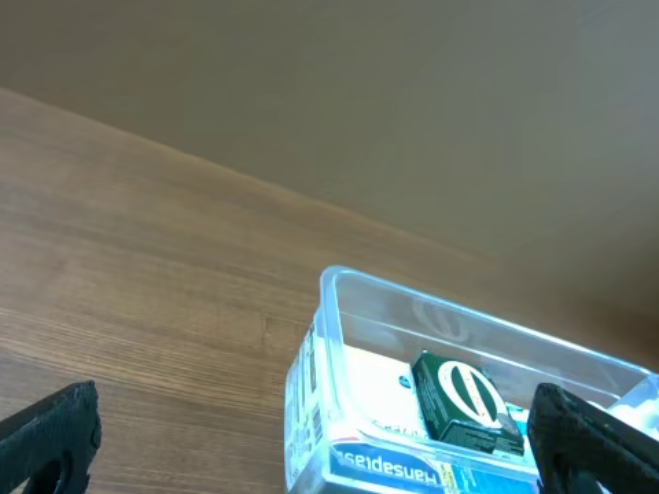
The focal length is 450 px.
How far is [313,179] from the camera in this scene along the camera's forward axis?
630mm

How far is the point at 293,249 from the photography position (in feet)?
1.65

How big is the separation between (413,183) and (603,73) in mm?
278

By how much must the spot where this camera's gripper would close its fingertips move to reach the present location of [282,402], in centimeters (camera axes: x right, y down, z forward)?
(-3.1, 7.8, 22.2)

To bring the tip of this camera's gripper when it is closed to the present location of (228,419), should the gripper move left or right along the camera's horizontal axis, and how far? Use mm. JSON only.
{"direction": "left", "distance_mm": 62}

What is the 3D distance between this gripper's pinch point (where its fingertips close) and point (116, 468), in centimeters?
19.6

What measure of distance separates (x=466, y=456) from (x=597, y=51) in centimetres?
54.1

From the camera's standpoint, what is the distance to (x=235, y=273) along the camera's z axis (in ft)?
1.37

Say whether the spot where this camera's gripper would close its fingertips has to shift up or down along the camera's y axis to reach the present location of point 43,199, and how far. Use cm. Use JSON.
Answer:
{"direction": "up", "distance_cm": 7.6}

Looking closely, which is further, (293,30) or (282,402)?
(293,30)

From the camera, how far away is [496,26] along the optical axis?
0.54 metres

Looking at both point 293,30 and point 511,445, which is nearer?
point 511,445

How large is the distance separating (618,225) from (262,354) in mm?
650

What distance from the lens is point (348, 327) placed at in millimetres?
331

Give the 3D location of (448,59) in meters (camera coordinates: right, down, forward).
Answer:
(0.148, -0.234, 0.558)

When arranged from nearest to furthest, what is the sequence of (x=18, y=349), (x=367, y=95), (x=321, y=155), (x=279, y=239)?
(x=18, y=349) → (x=279, y=239) → (x=367, y=95) → (x=321, y=155)

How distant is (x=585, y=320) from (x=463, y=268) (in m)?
0.22

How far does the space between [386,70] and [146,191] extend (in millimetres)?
324

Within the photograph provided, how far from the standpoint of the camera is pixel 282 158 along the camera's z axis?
608 millimetres

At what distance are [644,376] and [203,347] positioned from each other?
361 millimetres

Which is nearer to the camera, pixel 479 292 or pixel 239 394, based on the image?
pixel 239 394

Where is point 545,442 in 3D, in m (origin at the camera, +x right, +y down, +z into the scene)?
(0.043, 0.039, 0.090)

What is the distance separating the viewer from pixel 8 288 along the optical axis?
0.29 meters

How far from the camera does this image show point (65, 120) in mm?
523

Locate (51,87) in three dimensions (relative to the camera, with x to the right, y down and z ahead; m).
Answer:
(-0.339, -0.195, 0.529)

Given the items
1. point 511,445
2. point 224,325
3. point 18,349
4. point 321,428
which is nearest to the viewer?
point 321,428

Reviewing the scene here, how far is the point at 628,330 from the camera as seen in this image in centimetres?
74.8
